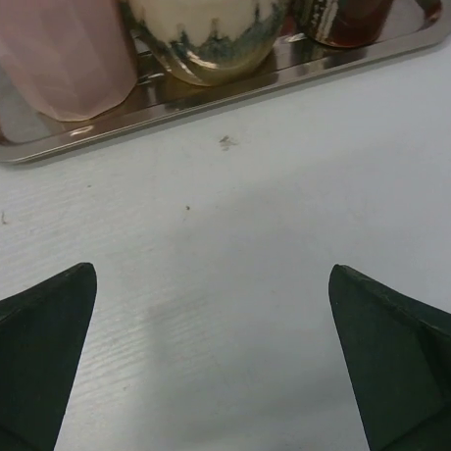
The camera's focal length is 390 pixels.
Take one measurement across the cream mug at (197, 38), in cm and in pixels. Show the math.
Real size ≈ 8.3 cm
Edges: (141, 38), (275, 38)
Size in the image = 275 - 141 = 134 px
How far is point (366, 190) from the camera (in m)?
0.231
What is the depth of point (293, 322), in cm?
20.5
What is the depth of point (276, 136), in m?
0.246
